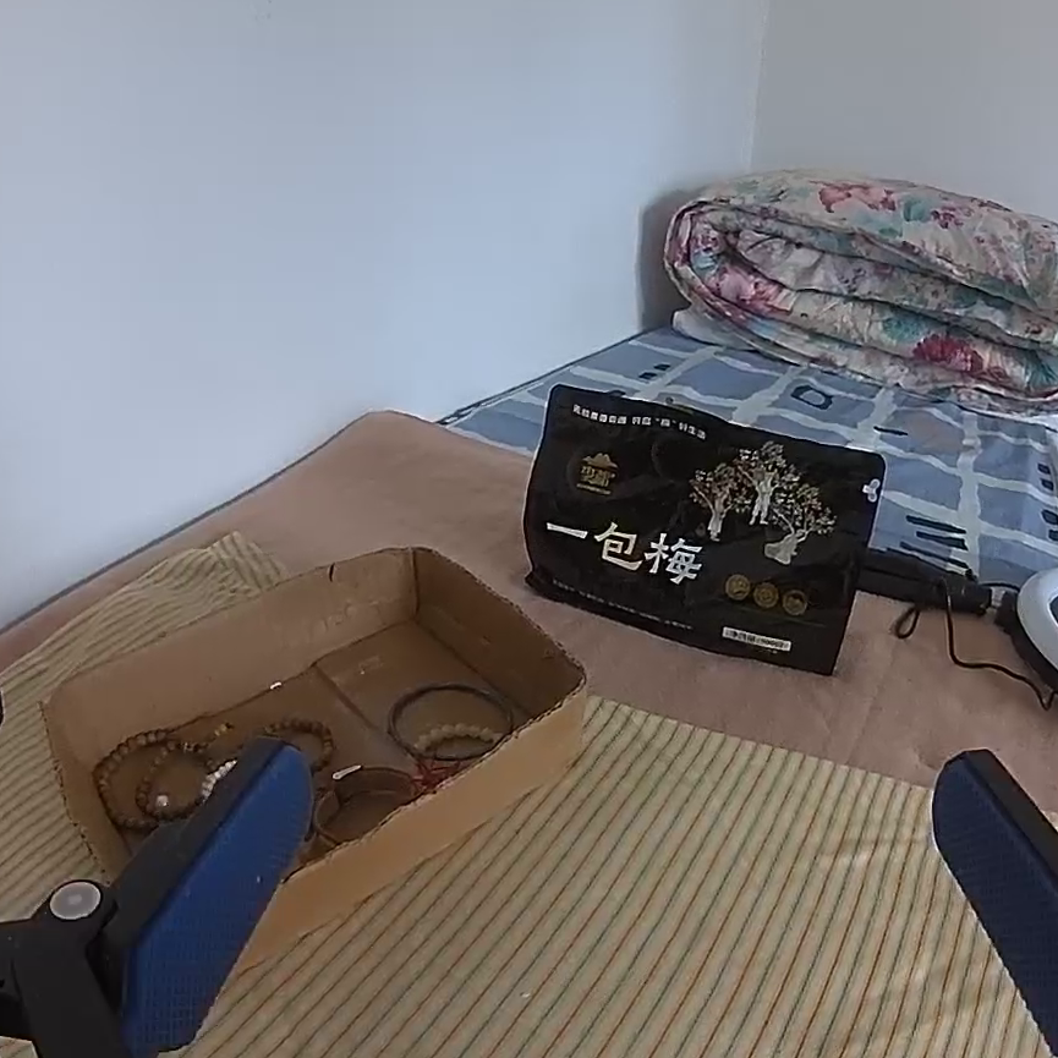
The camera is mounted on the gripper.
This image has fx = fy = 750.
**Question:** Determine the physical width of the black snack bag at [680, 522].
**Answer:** I'd say 15.3 centimetres.

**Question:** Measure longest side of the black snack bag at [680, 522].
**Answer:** close to 23.2 centimetres

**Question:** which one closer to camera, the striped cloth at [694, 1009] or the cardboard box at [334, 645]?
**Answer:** I'd say the striped cloth.

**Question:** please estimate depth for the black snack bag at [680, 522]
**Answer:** The camera is 50.8 centimetres from the black snack bag at [680, 522].

